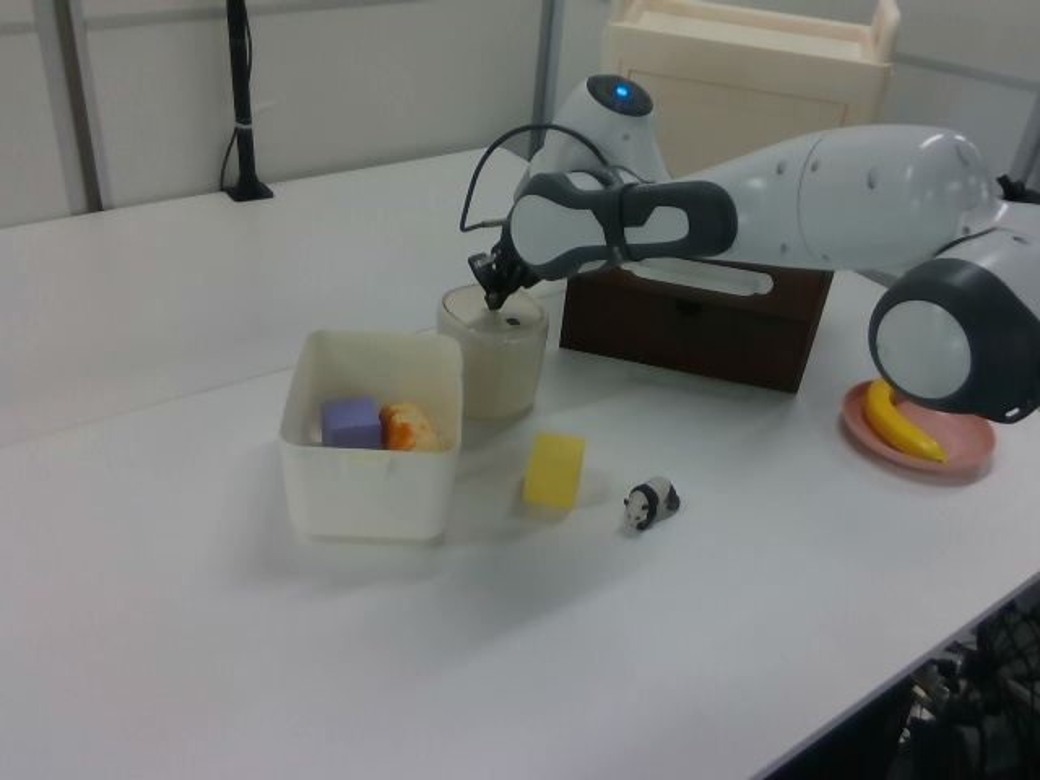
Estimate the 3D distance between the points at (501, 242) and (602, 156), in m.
0.20
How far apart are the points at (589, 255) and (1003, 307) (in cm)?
36.3
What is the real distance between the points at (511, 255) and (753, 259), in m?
0.39
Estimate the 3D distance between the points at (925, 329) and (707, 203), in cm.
21.6
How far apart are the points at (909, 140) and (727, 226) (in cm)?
14.7
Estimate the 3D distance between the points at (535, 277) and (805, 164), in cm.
49.9
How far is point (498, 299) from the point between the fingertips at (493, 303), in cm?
2.6
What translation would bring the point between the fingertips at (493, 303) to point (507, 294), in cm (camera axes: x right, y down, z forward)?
1.9, -0.8, -2.6
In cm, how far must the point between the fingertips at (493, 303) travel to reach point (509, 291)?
3.7
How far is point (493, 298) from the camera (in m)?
1.21
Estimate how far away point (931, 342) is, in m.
0.62
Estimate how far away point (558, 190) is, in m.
0.89
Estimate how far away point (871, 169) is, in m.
0.70
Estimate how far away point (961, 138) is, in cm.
68.6
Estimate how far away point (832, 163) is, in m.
0.72
